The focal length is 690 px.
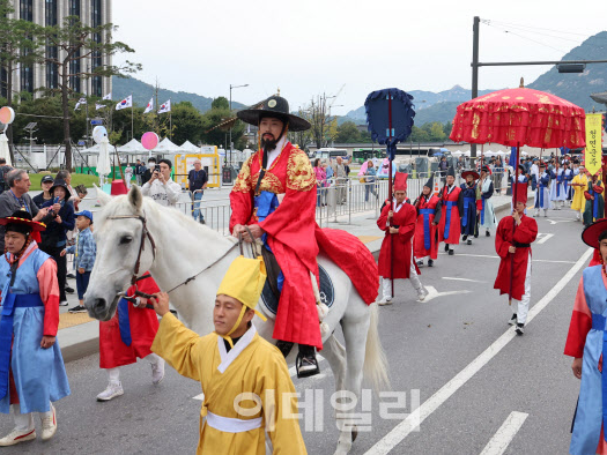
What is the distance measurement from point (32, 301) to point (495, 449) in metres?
3.77

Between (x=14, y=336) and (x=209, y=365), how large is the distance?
2.84 metres

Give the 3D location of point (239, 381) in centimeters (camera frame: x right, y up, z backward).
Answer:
(-28, -69, -308)

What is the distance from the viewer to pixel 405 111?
10.3m

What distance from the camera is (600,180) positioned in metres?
19.9

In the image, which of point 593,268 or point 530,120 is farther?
point 530,120

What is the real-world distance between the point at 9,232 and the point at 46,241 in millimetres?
4392

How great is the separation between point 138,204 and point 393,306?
680 centimetres

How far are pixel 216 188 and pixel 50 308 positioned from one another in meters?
30.4

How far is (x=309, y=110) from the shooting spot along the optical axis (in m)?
59.9

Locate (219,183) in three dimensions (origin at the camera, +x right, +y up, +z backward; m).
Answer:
(-4.39, 2.32, -35.85)

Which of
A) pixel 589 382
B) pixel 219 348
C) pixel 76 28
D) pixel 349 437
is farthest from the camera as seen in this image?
pixel 76 28

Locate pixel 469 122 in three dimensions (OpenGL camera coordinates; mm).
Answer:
(2307, 1450, -9421)

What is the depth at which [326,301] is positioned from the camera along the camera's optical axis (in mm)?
5079

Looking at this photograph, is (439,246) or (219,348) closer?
(219,348)

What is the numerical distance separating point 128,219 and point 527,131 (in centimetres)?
631

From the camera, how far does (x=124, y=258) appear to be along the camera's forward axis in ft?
14.2

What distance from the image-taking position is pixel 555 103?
9.00 m

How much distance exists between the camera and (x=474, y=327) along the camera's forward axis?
30.3 feet

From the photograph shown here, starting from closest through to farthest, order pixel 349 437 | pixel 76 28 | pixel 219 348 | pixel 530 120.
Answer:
pixel 219 348, pixel 349 437, pixel 530 120, pixel 76 28

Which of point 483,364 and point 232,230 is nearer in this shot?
point 232,230

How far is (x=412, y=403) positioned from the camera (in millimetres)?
6310

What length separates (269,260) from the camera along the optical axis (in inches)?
185
